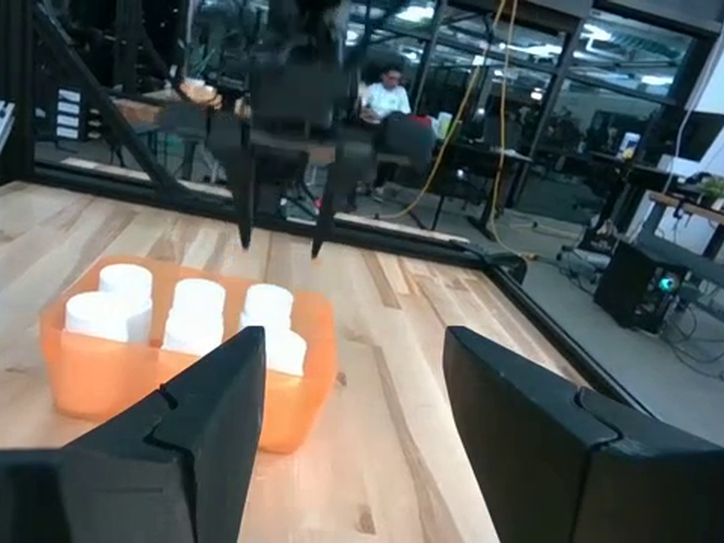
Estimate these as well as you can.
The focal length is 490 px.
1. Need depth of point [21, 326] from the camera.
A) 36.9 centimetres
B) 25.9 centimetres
A
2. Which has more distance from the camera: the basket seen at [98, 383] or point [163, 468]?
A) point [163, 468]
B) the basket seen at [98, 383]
B
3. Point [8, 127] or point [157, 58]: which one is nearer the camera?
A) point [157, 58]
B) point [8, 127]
B
